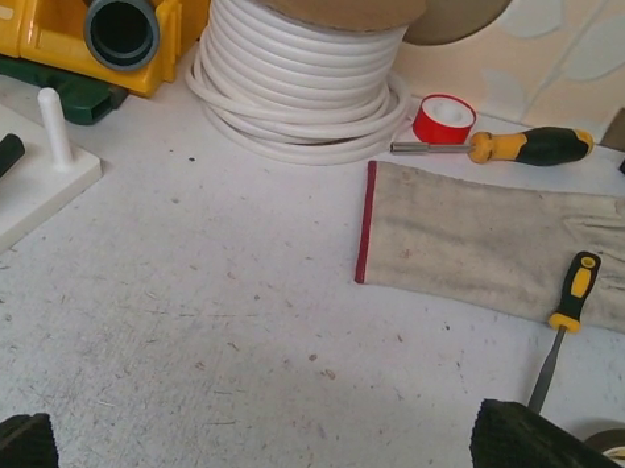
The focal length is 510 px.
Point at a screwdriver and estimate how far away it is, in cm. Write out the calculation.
Location: (546, 145)
Endpoints: (390, 146), (594, 146)
Apparent size = 594 - 390 = 204 px
Actual size ≈ 17.6 cm
Depth = focal length × actual size / apparent size = 510 × 17.6 / 204 = 44.0 cm
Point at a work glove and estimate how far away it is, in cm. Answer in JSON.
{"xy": [496, 248], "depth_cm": 35.6}
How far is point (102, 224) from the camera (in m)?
0.359
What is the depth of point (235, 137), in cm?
42.5
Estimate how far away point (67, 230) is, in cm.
35.3
